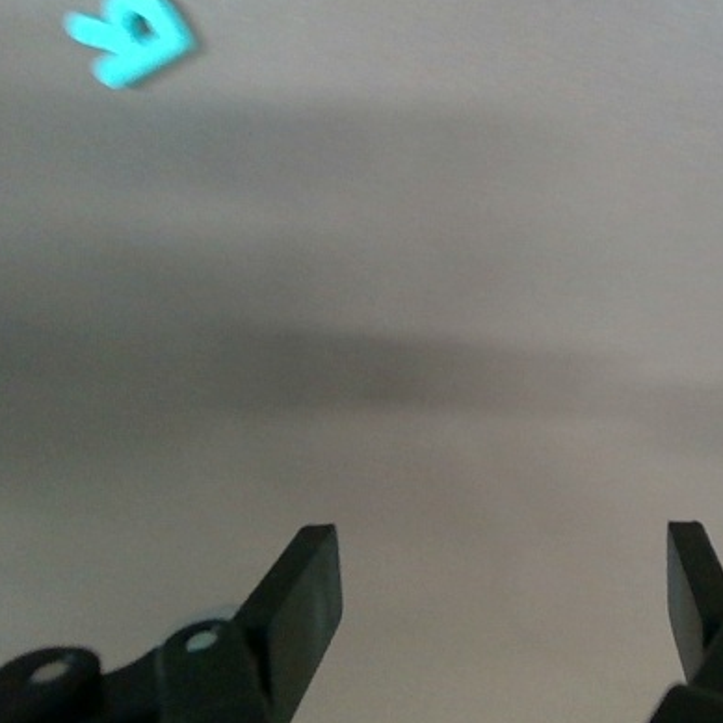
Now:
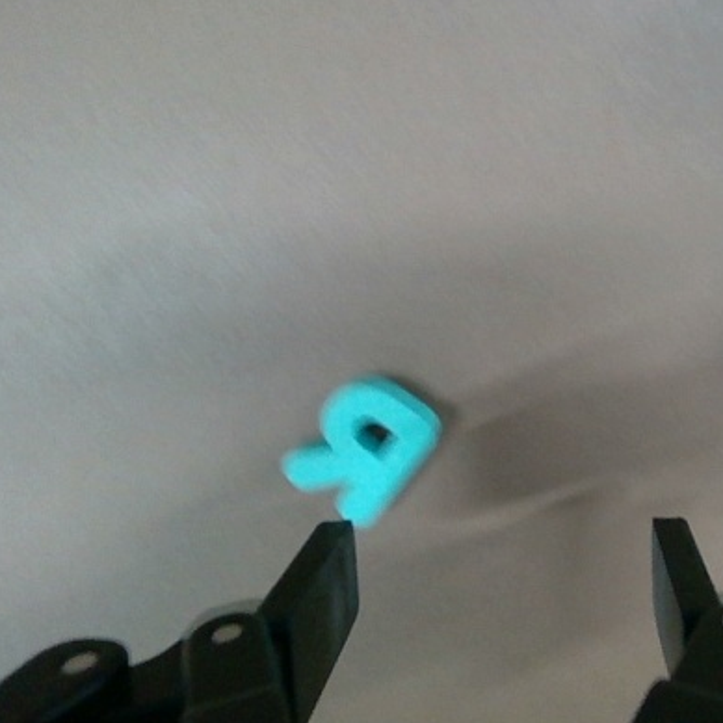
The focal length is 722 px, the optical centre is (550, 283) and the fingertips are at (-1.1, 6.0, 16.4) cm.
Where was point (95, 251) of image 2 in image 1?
out of view
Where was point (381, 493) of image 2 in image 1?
[134, 68]
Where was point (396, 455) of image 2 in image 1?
[152, 46]
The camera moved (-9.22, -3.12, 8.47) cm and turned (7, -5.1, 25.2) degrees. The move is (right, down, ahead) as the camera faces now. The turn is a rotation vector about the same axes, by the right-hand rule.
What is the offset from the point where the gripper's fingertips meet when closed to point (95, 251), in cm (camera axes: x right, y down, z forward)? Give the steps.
In image 1: out of view, so can't triangulate
Depth by eye ≈ 17.2 cm
Right of the camera ≈ -11.0 cm
Down from the camera ≈ -0.8 cm
From the fingertips = (right, down, depth) − fingertips = (-11.0, -0.8, 17.2) − (-1.1, 6.0, 16.4) = (-9.9, -6.8, 0.8) cm
Between the fingers? no
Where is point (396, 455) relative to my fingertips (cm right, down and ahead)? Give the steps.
In image 1: (152, 46)
Lens distortion: small
Corrected for the turn = (152, 46) rotated by (-7, 5.1, -25.2) degrees = (197, 311)
Parallax in x = 197 − 396 = -199 px
Pixels from centre = 197 − 550 = -353 px
Depth = (focal length × move right − pixels from centre × move ahead) / parallax = (722 × (-9.22) − (-353) × 8.47) / (-199) = (-6656.84 − (-2989.91)) / (-199) = -3666.93 / (-199) = 18.4 cm
Right of the camera = (x − centre x) × depth / focal length = (396 − 550) × 18.4 / 722 = -3.9 cm
Down from the camera = (y − centre y) × depth / focal length = (455 − 283) × 18.4 / 722 = 4.4 cm
From the fingertips = (right, down, depth) − fingertips = (-3.9, 4.4, 18.4) − (-1.1, 6.0, 16.4) = (-2.8, -1.6, 2.0) cm
Between the fingers? no
